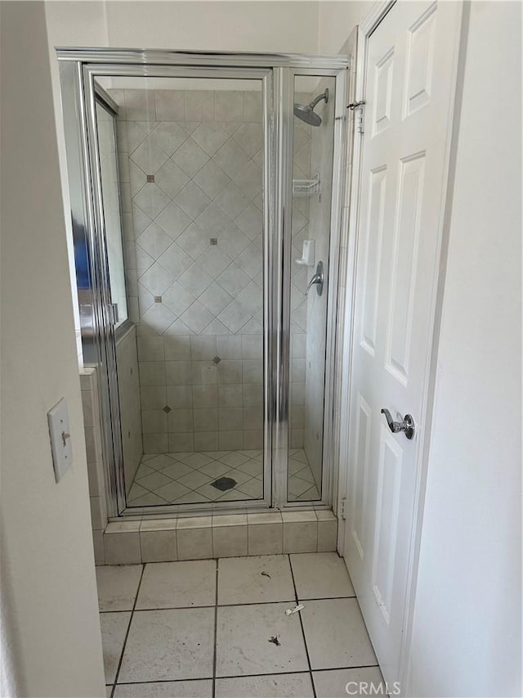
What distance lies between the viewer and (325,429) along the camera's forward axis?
2.10m

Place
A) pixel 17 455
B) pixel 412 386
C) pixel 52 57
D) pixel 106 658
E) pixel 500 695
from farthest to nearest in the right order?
pixel 52 57 → pixel 106 658 → pixel 412 386 → pixel 500 695 → pixel 17 455

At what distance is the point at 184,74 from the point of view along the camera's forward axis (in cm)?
178

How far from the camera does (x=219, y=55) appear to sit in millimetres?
1728

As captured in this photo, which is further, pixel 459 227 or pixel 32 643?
pixel 459 227

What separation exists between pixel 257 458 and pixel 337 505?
464mm

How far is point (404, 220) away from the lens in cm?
126

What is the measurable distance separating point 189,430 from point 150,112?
5.35 ft

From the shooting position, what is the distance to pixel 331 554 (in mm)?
2078

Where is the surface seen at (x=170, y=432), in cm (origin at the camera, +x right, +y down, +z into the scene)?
(-50, 46, 255)

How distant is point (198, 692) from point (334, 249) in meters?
1.64

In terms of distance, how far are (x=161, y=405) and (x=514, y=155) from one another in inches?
82.2

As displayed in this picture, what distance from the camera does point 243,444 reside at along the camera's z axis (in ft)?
8.14

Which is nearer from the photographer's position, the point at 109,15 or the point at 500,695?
the point at 500,695

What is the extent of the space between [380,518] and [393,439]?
1.04 feet

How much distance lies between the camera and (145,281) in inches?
94.9

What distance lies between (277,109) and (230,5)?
0.98 m

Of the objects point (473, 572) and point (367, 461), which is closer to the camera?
point (473, 572)

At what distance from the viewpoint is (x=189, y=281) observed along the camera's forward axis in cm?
244

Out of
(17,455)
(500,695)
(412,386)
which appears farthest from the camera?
(412,386)

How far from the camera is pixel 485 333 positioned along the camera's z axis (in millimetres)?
878

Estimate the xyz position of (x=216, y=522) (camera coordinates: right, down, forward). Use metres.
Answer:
(-0.20, 0.77, 2.06)

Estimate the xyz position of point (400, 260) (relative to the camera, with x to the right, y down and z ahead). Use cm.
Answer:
(39, -25, 130)
